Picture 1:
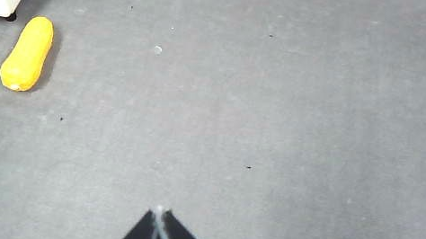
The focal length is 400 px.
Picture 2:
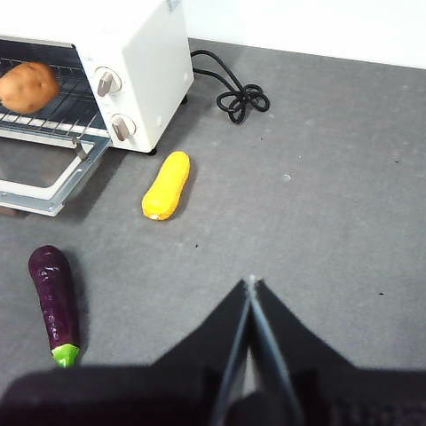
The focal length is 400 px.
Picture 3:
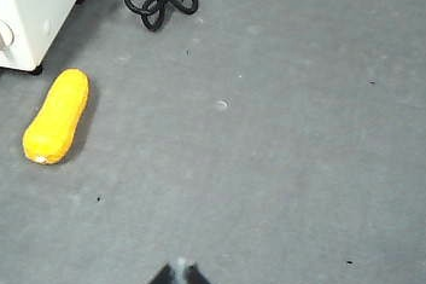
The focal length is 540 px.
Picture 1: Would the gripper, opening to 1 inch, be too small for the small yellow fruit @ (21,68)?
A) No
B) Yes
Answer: B
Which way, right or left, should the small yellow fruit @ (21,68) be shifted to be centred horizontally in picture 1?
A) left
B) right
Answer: B
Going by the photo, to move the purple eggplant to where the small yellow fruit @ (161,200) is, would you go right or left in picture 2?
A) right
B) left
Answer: A
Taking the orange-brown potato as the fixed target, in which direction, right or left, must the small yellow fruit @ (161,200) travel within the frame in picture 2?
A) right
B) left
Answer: B
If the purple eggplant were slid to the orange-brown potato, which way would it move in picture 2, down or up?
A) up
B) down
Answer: A
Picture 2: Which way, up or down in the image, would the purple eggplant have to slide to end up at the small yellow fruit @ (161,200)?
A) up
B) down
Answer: A
